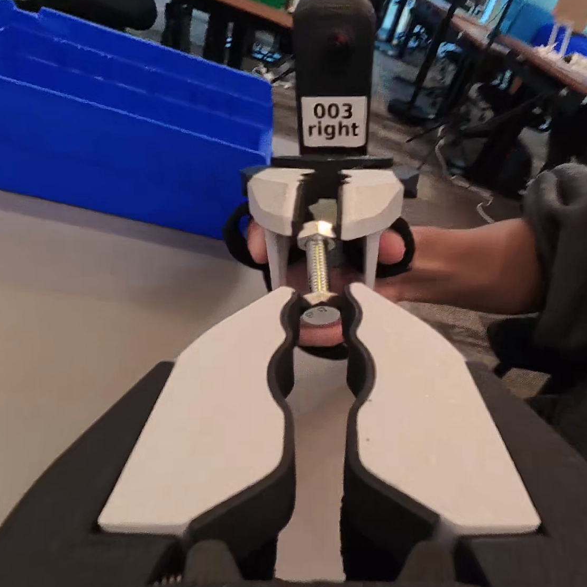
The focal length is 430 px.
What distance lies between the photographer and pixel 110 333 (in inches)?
12.57

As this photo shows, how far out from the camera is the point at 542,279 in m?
0.39

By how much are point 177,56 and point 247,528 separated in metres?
0.55

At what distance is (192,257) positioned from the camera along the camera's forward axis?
1.340ft

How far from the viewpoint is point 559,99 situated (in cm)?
192.9

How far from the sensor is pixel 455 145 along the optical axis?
3.35 metres

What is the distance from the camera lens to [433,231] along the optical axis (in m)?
0.38

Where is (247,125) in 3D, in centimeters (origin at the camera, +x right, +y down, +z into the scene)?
(-5.3, -20.5, 55.2)

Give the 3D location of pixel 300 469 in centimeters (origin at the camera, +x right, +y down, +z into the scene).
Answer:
(0.6, 11.7, 27.2)

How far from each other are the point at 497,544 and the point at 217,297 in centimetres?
33.5

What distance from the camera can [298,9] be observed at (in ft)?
0.78

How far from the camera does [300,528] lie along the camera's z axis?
9.59 inches

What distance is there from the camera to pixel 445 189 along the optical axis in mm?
2762

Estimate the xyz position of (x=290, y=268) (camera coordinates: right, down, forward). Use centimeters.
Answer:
(0.0, -1.3, 24.2)
